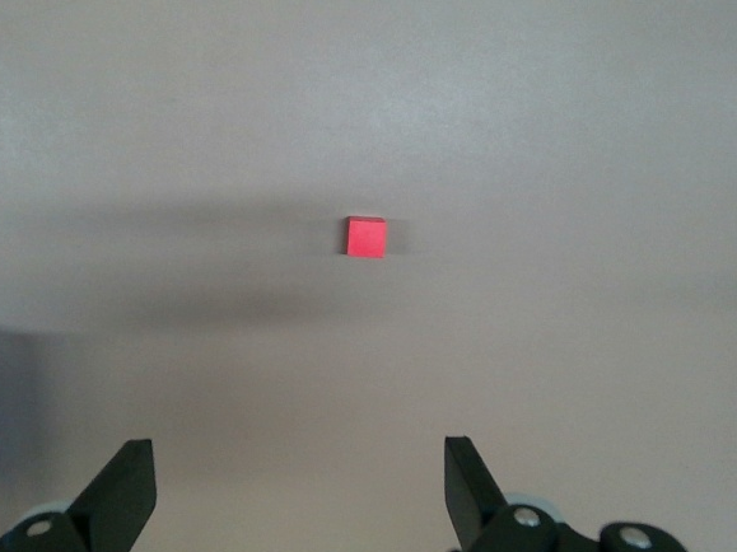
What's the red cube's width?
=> roughly 4 cm
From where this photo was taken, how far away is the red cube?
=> roughly 47 cm
